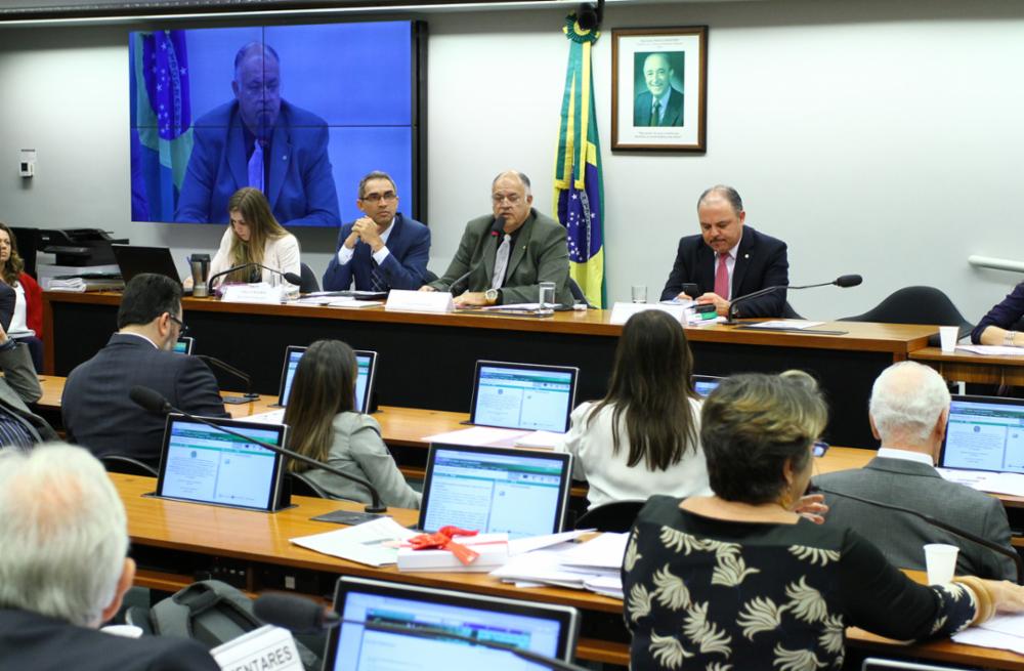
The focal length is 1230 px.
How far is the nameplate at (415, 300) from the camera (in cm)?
586.7
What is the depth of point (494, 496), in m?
3.047
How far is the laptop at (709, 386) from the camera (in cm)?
443.0
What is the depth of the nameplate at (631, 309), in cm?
541.4
